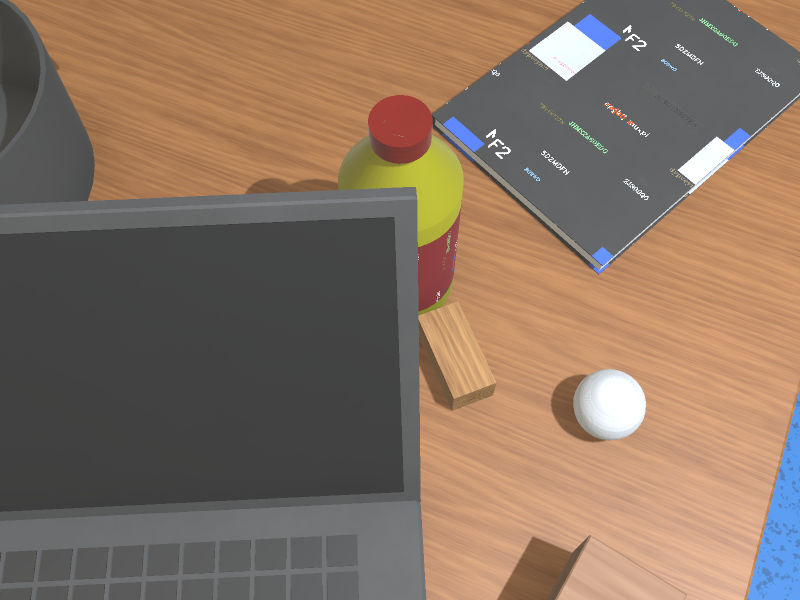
**What's the depth of the block at [456, 356] in this frame (cm)? Roughly is fine.**
50

**Determine whether the ball at [609, 404] or the point at [29, 403] is closer to the camera.**
point at [29, 403]

**Camera-to-point at [761, 218] range (cm)? Roughly is fine.**
56

**What's the camera's distance to the point at [782, 247] (cm)? Roughly is fine.**
55

**Please tell me the depth of the point at [208, 438] as seen from the camera. I need it in cm. Roughly is fine.**
43

